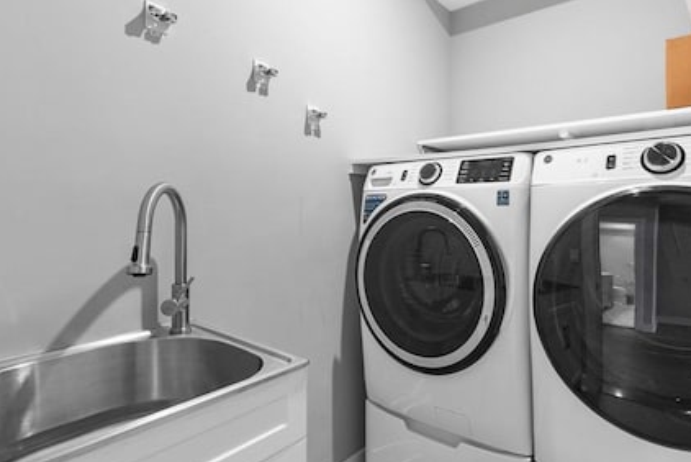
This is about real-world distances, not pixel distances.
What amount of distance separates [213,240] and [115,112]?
1.44ft

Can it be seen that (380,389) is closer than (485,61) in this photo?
Yes

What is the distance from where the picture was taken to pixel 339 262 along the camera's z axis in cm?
172

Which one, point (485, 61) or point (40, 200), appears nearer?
point (40, 200)

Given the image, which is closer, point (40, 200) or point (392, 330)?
point (40, 200)

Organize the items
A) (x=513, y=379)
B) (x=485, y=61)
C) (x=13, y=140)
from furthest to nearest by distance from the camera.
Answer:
1. (x=485, y=61)
2. (x=513, y=379)
3. (x=13, y=140)

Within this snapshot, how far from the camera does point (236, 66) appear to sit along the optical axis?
1357 millimetres

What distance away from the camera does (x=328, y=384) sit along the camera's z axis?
1.70 m

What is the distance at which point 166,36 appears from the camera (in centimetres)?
120

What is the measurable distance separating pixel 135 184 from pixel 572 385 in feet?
4.32

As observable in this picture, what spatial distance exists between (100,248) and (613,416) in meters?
1.39

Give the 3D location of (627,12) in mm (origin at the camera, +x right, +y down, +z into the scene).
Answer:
(1355, -1048, 1664)

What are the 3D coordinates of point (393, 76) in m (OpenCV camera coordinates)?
(0.26, -0.79, 1.95)

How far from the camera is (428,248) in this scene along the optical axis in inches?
54.5

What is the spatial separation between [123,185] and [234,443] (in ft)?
2.35

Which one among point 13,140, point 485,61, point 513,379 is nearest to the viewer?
point 13,140

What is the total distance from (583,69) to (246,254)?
5.97 feet

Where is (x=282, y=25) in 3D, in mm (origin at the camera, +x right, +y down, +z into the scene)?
(-221, -766, 1471)

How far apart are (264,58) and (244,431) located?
117 centimetres

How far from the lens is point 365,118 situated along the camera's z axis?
5.94ft

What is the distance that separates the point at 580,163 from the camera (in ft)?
3.44

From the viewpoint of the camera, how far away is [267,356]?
0.99 meters

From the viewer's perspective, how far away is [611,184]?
97 centimetres
